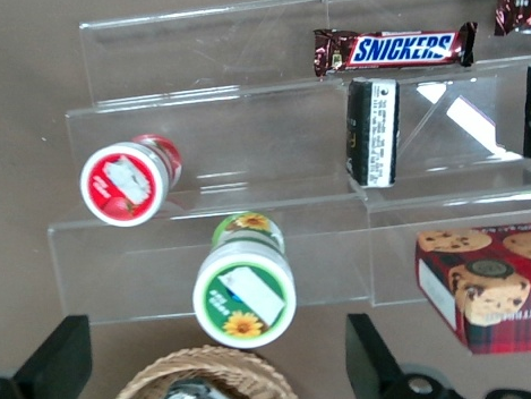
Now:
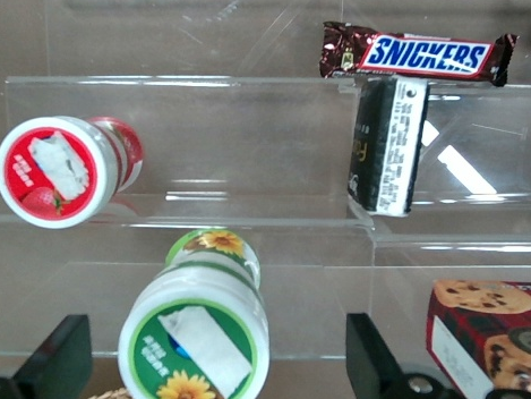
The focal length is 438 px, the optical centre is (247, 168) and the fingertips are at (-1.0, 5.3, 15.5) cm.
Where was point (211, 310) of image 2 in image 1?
[253, 269]
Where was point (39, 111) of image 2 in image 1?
[95, 136]
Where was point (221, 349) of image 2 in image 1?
[262, 294]
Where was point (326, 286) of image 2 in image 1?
[336, 246]
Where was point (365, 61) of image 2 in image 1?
[351, 60]
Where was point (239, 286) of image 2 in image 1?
[270, 251]
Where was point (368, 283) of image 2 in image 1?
[367, 241]
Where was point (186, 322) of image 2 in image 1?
[237, 278]
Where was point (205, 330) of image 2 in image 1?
[250, 282]
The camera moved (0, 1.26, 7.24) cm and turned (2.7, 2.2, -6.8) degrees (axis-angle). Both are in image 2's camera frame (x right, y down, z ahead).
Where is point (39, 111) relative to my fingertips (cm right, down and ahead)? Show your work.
Same point in image 1: (95, 136)
Lens distortion: small
Without the rotation = (95, 136) rotated by (-2.7, -2.2, 6.8) degrees = (80, 137)
Parallax in x = 80 - 39 = 41 px
Pixels from centre = 80 - 247 = -167 px
Depth = (focal length * move right - pixels from centre * move ahead) / parallax = (438 * 0 - (-167) * 7.24) / 41 = (0 - (-1209.08)) / 41 = 1209.08 / 41 = 29.5 cm
Right of the camera ~ -14.2 cm
Down from the camera ~ -3.9 cm
Offset = (right, down, depth) - fingertips = (-14.2, -3.9, 29.5) - (-1.0, 5.3, 15.5) = (-13.2, -9.2, 14.0) cm
If I closed now, would that point be between the fingertips? no
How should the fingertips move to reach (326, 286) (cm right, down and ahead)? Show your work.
Same point in image 1: (336, 246)
Lens distortion: small
Without the rotation = (336, 246) rotated by (-2.7, -2.2, 6.8) degrees = (308, 276)
Parallax in x = 308 - 326 = -18 px
Pixels from centre = 308 - 247 = 61 px
Depth = (focal length * move right - pixels from centre * move ahead) / parallax = (438 * 0 - 61 * 7.24) / (-18) = (0 - 441.64) / (-18) = -441.64 / (-18) = 24.5 cm
Right of the camera = (x - centre x) * depth / focal length = (326 - 247) * 24.5 / 438 = 4.4 cm
Down from the camera = (y - centre y) * depth / focal length = (286 - 168) * 24.5 / 438 = 6.6 cm
Offset = (right, down, depth) - fingertips = (4.4, 6.6, 24.5) - (-1.0, 5.3, 15.5) = (5.4, 1.3, 9.0) cm
If I closed now, would that point be between the fingertips? no
